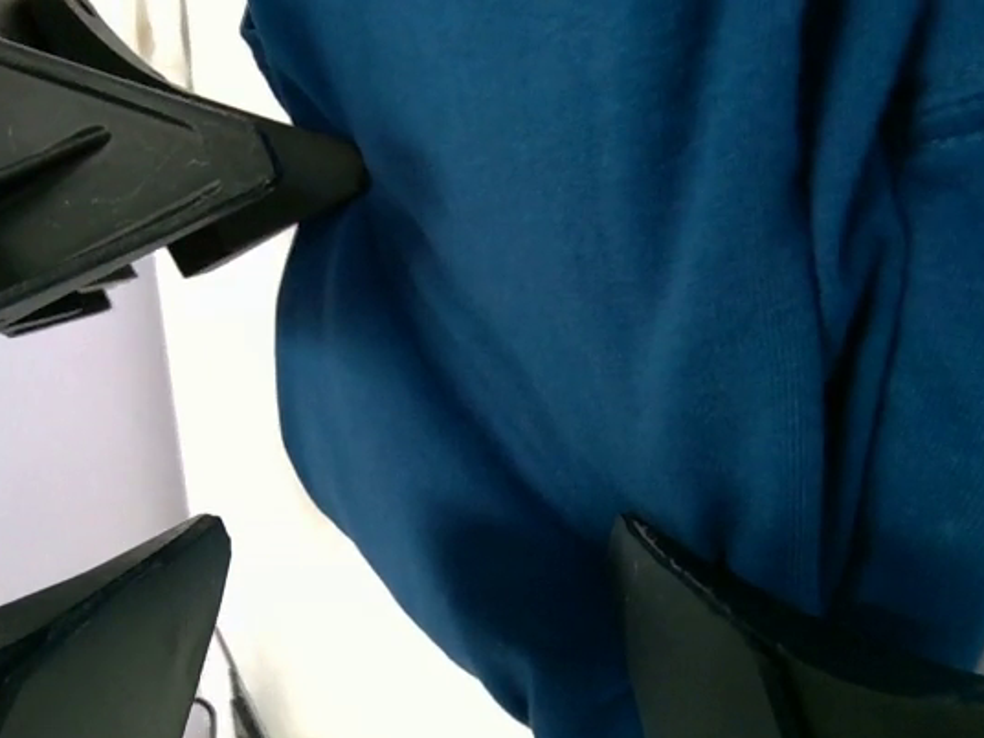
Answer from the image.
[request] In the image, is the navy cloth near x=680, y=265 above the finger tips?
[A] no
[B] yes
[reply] B
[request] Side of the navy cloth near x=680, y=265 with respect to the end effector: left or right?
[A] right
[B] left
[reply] A
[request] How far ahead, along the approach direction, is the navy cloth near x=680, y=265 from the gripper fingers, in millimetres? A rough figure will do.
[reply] 8 mm.
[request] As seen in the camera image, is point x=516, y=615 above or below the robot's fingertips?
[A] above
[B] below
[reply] B
